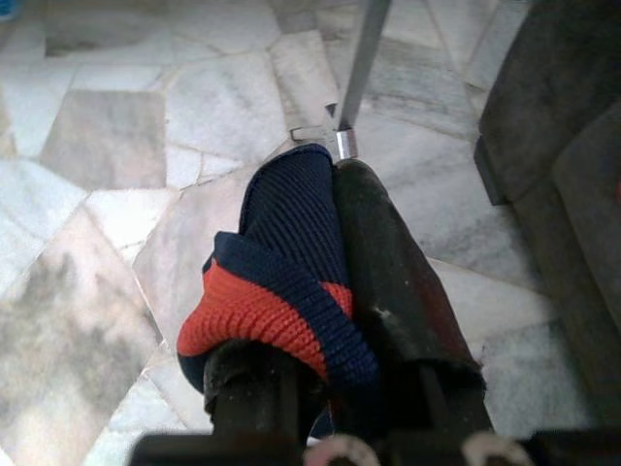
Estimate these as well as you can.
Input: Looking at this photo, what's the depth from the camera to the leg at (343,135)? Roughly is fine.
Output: 0.47m.
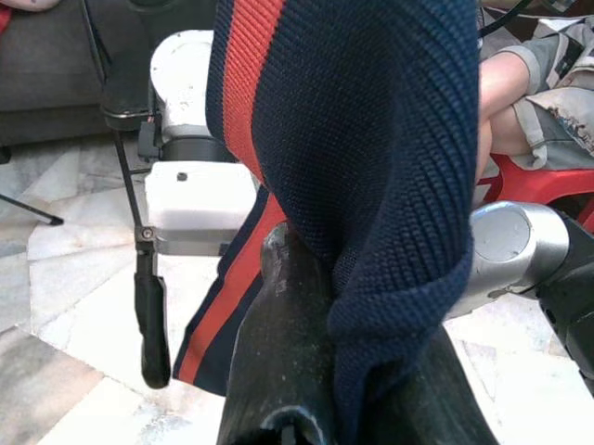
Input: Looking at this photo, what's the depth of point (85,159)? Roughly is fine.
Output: 1.37m.
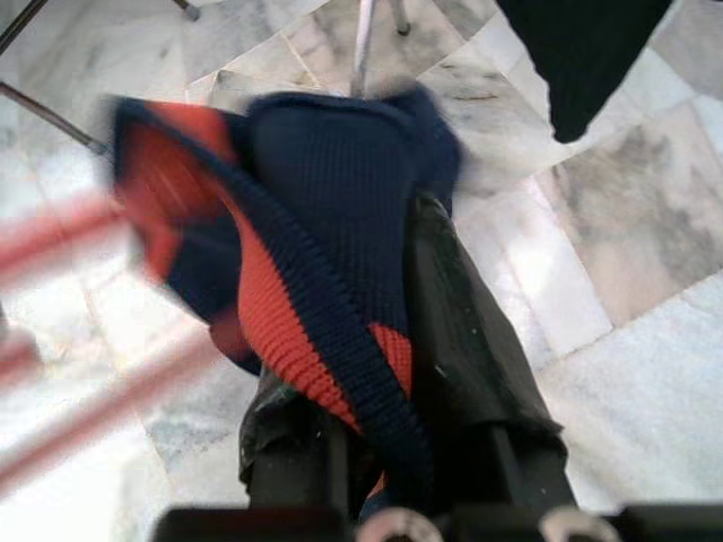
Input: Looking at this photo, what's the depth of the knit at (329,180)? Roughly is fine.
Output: 0.07m.
